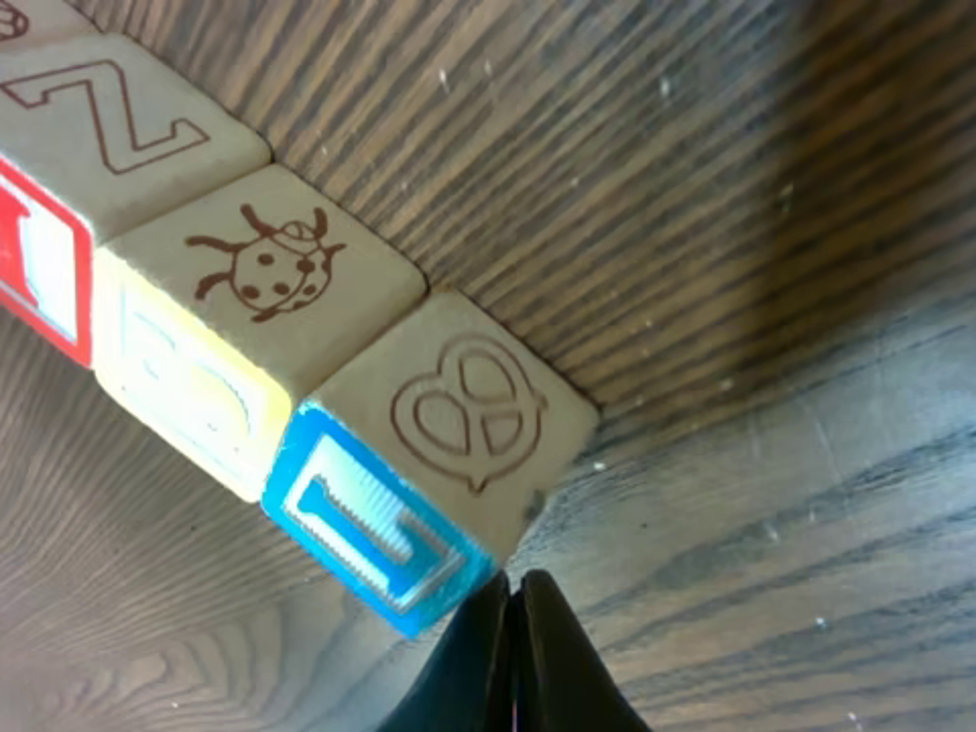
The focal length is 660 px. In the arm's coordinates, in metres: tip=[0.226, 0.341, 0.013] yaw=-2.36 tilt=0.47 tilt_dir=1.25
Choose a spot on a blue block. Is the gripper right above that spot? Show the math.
Blue block: at (364, 533)
Where the gripper would land: (567, 494)
Offset right in the image ~ -0.016 m
Offset up in the image ~ 0.017 m (as if seen from straight overhead; perspective puts the point's pixel below the landing spot)
Image right, in the arm's axes = (cos(yaw), sin(yaw)) = (cos(-2.36), sin(-2.36)) = (-0.710, -0.704)
Image up, in the arm's axes = (-sin(yaw), cos(yaw)) = (0.704, -0.710)
Move = offset right * image right + offset up * image up = -0.016 * (-0.710, -0.704) + 0.017 * (0.704, -0.710) = (0.023, -0.001) m
New position = tip + move = (0.226, 0.341) + (0.023, -0.001) = (0.249, 0.340) m
Distance to move = sqrt(0.023**2 + (-0.001)**2) = 0.023 m
Lined up (within 0.02 m)? 0.023 >= 0.02, so no
